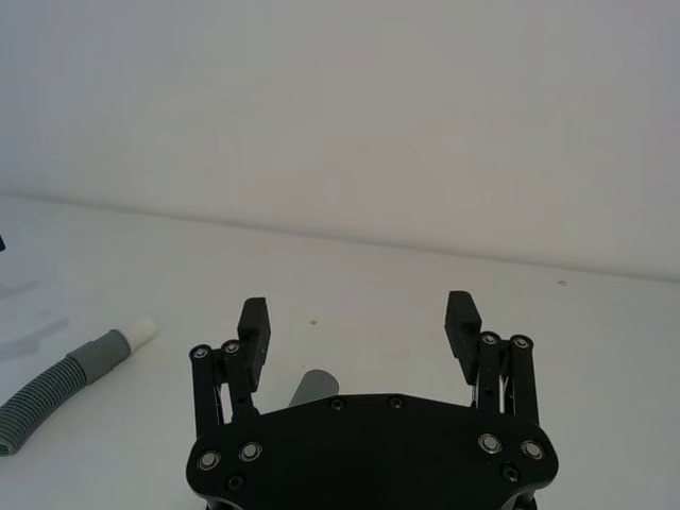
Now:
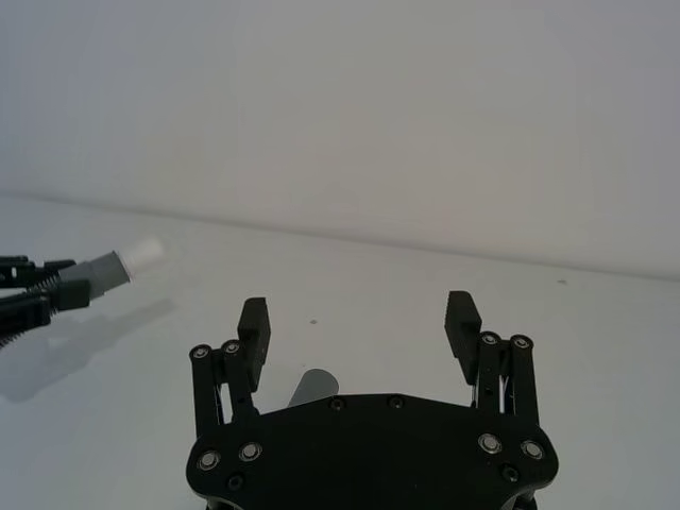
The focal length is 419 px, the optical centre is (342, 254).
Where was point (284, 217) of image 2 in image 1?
[283, 217]
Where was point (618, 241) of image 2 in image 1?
[616, 242]
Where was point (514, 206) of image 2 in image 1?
[513, 207]
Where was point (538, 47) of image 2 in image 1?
[537, 49]
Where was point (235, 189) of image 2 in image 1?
[234, 189]
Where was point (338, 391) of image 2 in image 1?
[338, 391]
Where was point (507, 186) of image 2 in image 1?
[505, 187]
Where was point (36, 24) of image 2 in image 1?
[34, 23]
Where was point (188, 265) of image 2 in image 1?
[187, 265]
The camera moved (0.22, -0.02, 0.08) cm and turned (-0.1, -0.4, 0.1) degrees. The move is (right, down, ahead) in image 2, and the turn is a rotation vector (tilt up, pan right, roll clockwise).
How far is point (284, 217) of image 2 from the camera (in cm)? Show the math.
Match in image 1: (283, 217)
Lens distortion: small
Corrected for the turn = (283, 217) rotated by (0.1, 0.4, -0.1) degrees = (286, 216)
Disparity in x = 286 - 284 = 2 px, too small to triangulate
Depth ≈ 52.5 cm
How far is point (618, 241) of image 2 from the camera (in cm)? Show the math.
Match in image 1: (616, 242)
Lens distortion: small
Corrected for the turn = (616, 242) rotated by (0.1, 0.4, -0.1) degrees = (620, 241)
Disparity in x = 620 - 618 = 2 px, too small to triangulate
Depth ≈ 40.5 cm
